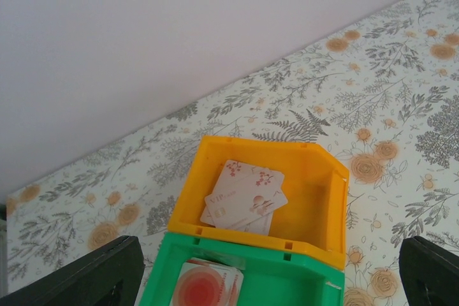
(1) How far left/right, up/down and in/out from the fingertips is the green tray at (288,280)?
Solution: right 2.1 cm, down 18.7 cm and forward 14.6 cm
(2) The orange tray at (307,232) — how far ahead of the fingertips along the approach axis?
Solution: 19.1 cm
(3) Left of the end effector or right of it, where's the orange tray at (307,232)?
Solution: right
